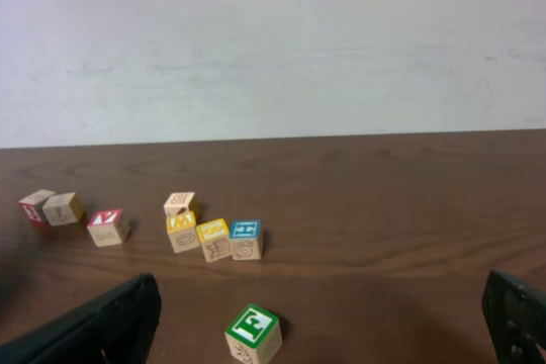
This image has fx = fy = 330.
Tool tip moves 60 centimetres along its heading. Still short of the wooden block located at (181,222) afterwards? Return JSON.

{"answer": false}

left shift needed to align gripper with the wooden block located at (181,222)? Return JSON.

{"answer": true}

